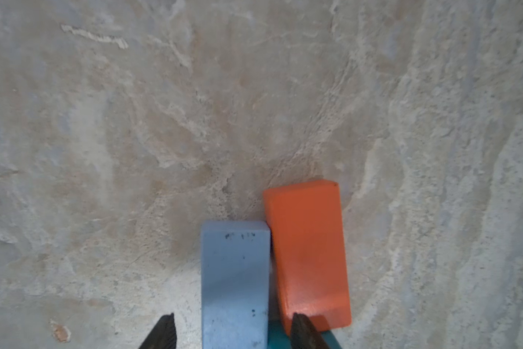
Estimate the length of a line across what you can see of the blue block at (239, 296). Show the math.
Actual span ≈ 2.9 cm
Opposite edges: (201, 296), (268, 296)
Span in the image = 268 - 201 = 67 px
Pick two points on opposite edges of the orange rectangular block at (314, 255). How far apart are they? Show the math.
Actual span ≈ 3.0 cm
Opposite edges: (275, 261), (344, 252)
Span in the image = √((344 - 275)² + (261 - 252)²) = 70 px
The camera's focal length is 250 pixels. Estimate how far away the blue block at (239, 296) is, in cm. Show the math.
Depth = focal length × actual span / span in the image = 250 × 2.9 / 67 = 10.8 cm
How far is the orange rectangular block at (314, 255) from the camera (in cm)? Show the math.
Depth = focal length × actual span / span in the image = 250 × 3.0 / 70 = 10.7 cm
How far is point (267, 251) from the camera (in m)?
0.10
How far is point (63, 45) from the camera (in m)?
0.10
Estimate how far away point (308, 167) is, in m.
0.12
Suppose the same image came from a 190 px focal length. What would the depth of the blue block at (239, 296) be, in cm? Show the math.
Depth = focal length × actual span / span in the image = 190 × 2.9 / 67 = 8.2 cm
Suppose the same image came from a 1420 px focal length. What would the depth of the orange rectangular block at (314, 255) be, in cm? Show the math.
Depth = focal length × actual span / span in the image = 1420 × 3.0 / 70 = 60.9 cm
